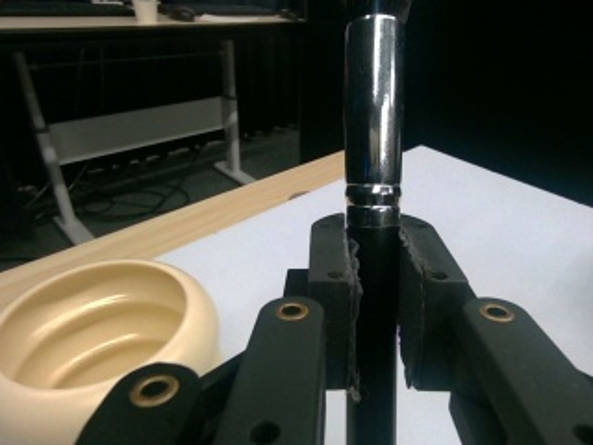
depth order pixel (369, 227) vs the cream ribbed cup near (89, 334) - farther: cream ribbed cup near (89, 334)
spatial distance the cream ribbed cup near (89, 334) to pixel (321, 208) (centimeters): 29.2
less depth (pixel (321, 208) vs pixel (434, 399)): pixel (434, 399)
